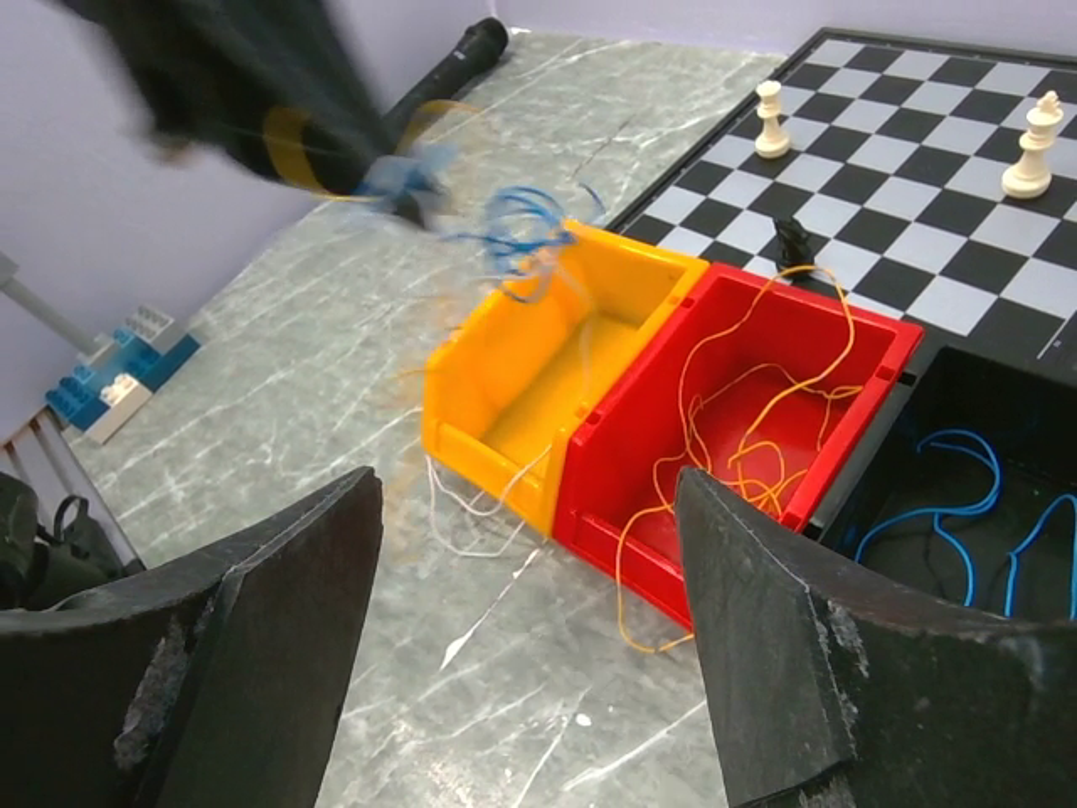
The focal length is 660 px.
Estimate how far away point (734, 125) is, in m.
0.55
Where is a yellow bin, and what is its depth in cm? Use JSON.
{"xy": [505, 396], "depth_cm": 46.9}
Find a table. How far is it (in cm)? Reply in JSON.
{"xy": [505, 724], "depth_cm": 34.9}
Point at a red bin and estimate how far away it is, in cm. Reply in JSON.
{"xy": [648, 463], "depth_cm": 39.3}
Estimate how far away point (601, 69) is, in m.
0.72
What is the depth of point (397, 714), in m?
0.37
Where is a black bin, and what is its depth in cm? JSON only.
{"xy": [993, 388], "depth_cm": 30.7}
